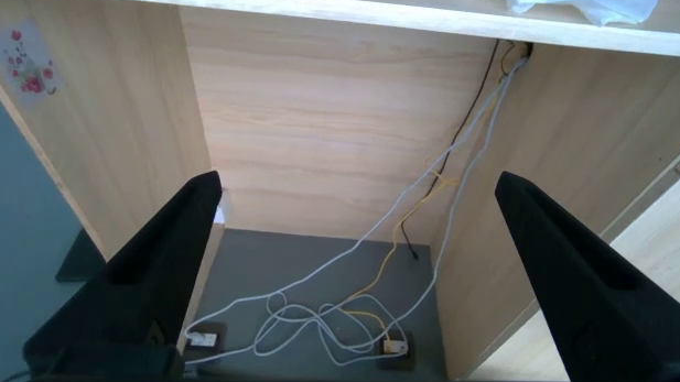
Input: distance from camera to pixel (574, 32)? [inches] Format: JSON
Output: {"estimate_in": 12.1}
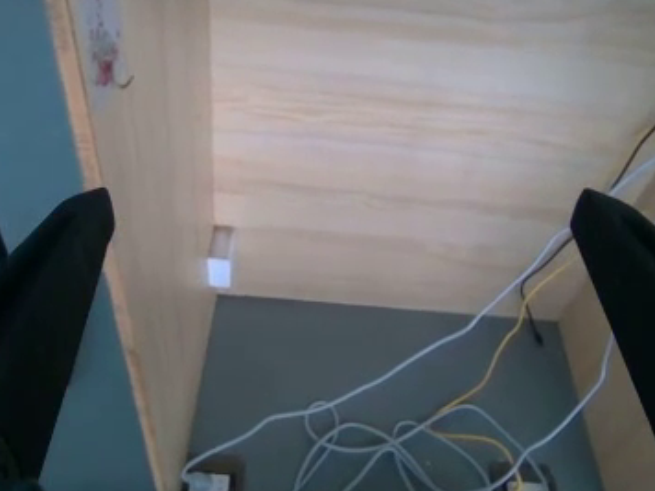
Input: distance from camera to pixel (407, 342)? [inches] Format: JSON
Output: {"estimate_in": 47.0}
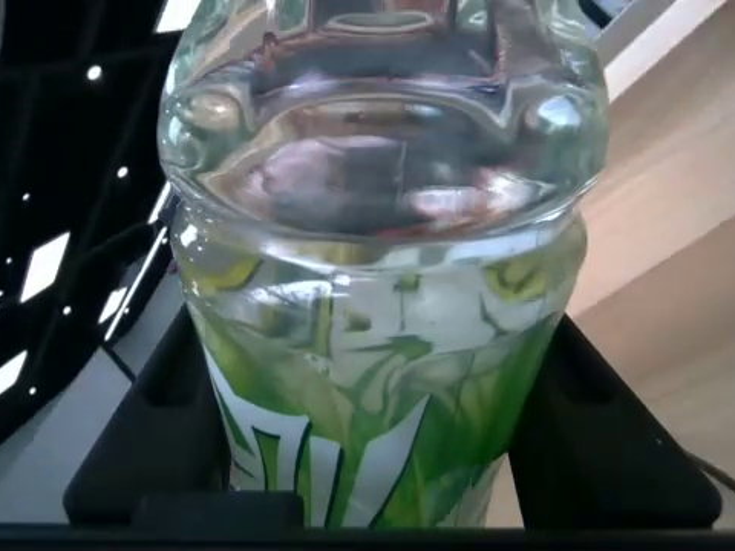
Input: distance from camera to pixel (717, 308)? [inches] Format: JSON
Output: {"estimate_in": 15.0}
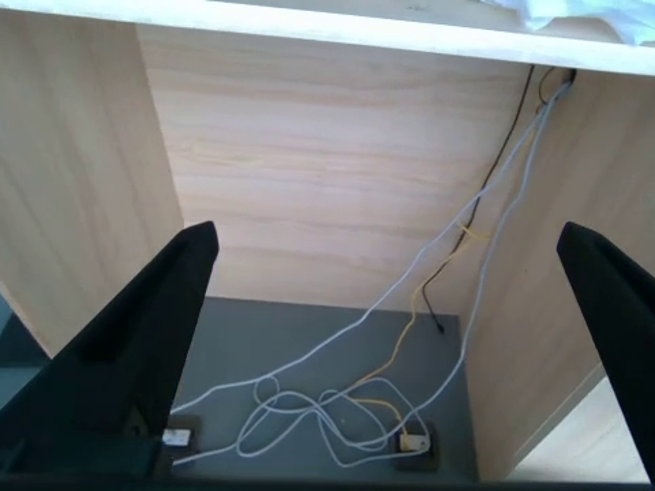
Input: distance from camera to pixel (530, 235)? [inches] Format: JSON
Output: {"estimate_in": 32.2}
